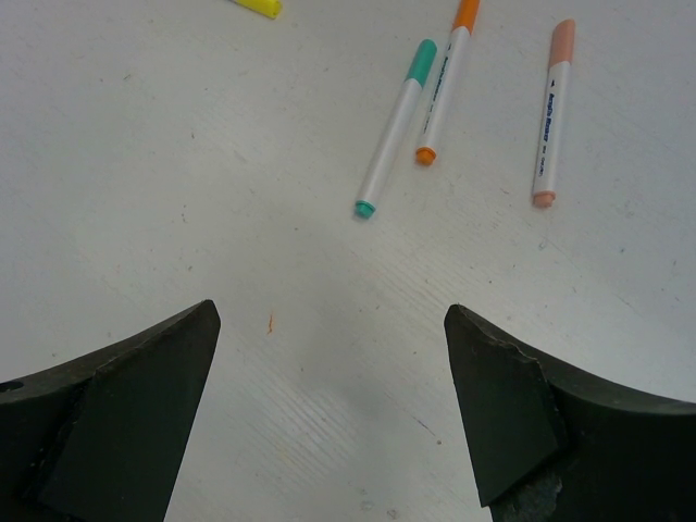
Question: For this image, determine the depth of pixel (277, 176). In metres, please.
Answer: 0.276 metres

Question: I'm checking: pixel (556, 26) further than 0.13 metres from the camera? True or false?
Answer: true

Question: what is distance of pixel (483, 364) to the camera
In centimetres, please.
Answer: 11.1 centimetres

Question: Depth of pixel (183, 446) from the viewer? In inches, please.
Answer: 4.9 inches

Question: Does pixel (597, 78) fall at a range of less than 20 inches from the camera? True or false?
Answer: true

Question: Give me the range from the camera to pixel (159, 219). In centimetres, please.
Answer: 27.8 centimetres

